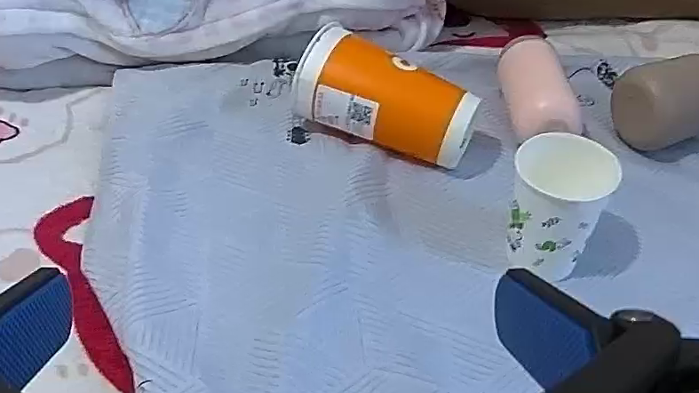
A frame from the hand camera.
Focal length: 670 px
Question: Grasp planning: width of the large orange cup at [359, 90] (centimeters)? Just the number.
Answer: 6.7

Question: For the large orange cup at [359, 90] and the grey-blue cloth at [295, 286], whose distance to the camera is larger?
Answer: large orange cup

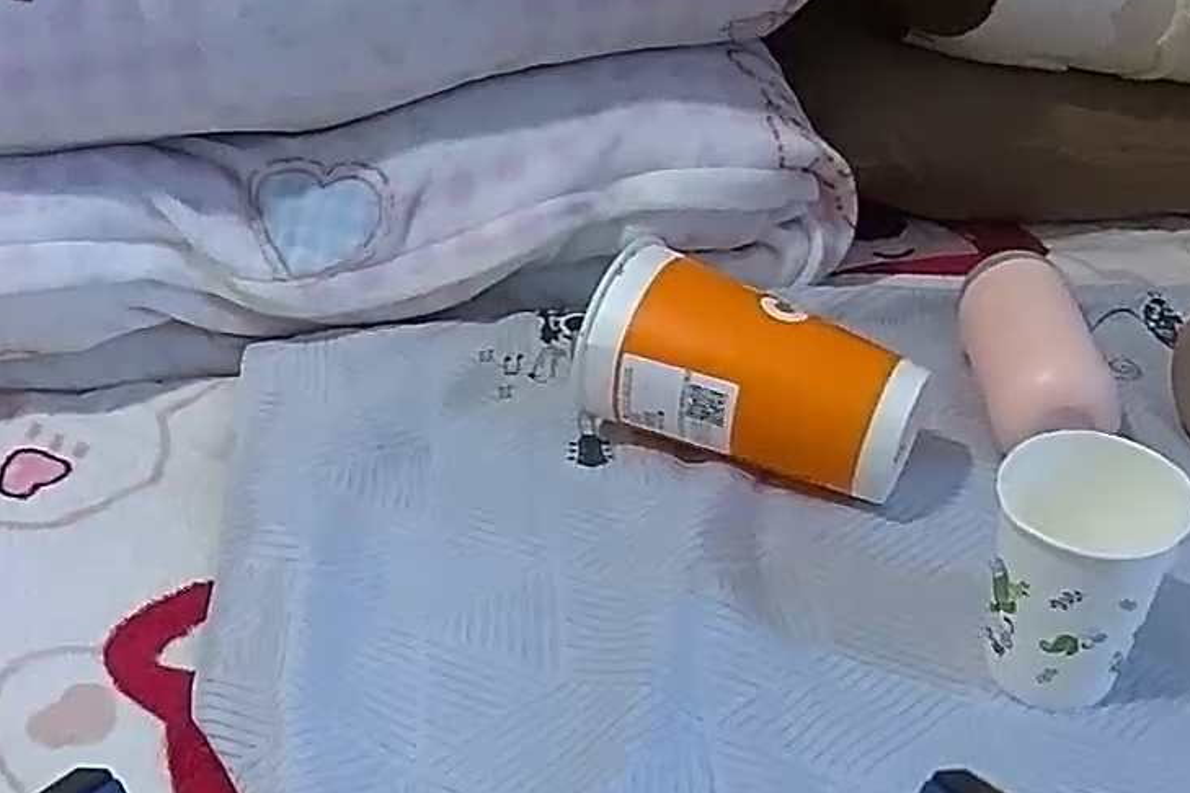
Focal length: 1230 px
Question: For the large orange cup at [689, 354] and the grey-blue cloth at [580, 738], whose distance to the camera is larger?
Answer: large orange cup

